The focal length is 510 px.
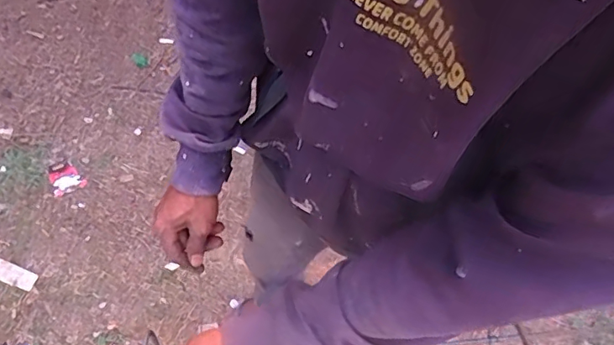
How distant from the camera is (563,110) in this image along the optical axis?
292 mm

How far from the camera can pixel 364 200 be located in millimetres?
514

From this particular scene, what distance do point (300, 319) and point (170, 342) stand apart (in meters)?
0.899

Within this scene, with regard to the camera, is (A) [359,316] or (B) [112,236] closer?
(A) [359,316]

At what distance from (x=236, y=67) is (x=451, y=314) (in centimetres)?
30.3

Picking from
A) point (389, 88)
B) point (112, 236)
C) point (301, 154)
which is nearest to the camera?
point (389, 88)

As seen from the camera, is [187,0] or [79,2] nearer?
[187,0]

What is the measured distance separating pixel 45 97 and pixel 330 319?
1517 mm

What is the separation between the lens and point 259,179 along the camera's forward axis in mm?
750

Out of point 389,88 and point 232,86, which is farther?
point 232,86

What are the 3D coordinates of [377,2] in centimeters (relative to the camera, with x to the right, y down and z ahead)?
(3.7, -9.2, 28.5)

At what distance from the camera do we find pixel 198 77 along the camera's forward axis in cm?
50.9

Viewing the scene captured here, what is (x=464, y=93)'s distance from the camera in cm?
26.8

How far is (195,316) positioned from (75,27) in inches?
46.80

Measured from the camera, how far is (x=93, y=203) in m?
1.397

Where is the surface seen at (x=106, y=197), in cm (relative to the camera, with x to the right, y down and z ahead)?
(-58.1, 7.2, 141.6)

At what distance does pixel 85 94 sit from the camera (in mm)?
1643

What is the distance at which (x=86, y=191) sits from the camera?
141.3 centimetres

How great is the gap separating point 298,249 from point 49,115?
1.168 meters

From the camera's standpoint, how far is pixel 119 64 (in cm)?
175.7

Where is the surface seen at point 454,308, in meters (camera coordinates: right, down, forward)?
(0.103, 0.096, 0.361)

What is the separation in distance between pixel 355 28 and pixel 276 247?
0.500m

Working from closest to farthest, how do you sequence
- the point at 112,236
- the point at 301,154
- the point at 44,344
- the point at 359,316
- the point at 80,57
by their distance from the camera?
the point at 359,316 < the point at 301,154 < the point at 44,344 < the point at 112,236 < the point at 80,57
